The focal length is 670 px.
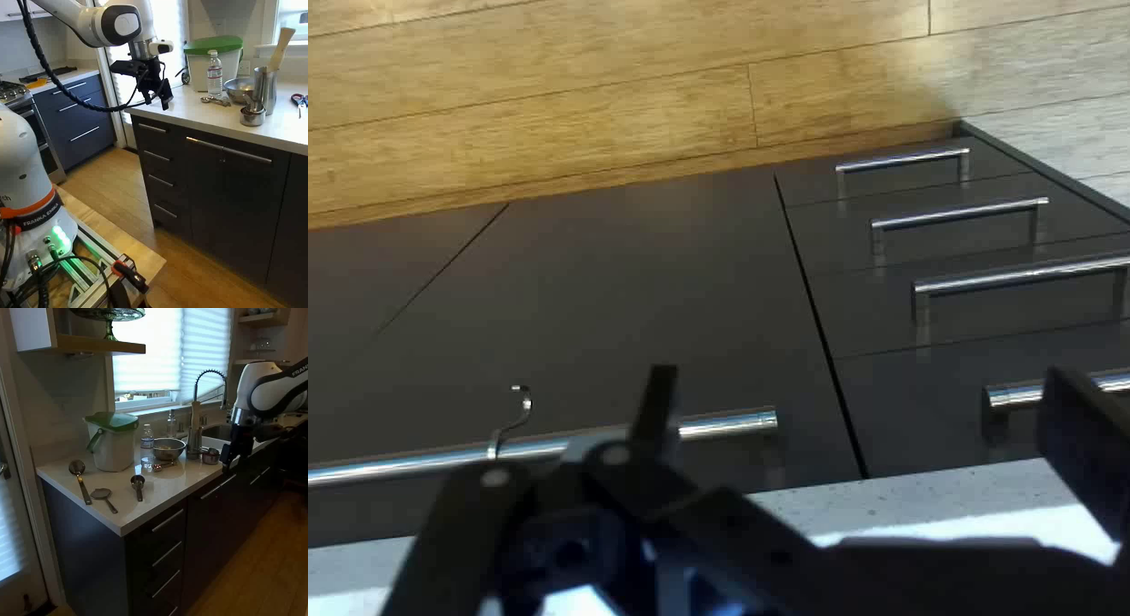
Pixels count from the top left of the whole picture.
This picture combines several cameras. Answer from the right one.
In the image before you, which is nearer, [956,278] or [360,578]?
[360,578]

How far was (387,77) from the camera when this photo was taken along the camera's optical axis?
3.556 feet

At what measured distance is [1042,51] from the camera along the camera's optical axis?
3.496 feet

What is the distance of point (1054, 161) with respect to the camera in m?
1.132

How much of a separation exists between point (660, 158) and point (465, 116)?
1.069 ft

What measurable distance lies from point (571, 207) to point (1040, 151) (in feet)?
2.580

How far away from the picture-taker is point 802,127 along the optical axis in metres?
1.119

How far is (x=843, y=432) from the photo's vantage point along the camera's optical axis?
0.404m

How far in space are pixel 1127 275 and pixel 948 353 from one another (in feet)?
0.545

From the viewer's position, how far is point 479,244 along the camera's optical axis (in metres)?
0.882

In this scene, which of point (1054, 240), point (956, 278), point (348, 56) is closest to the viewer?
point (956, 278)

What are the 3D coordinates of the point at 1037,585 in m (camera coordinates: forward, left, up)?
(0.087, -0.042, -0.037)

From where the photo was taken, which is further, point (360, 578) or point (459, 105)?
point (459, 105)

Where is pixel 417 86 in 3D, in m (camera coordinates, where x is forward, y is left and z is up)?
(1.090, 0.486, 0.359)

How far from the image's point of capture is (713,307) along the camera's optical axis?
595 millimetres

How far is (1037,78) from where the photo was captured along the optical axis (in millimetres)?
1081

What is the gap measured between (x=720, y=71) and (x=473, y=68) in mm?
396
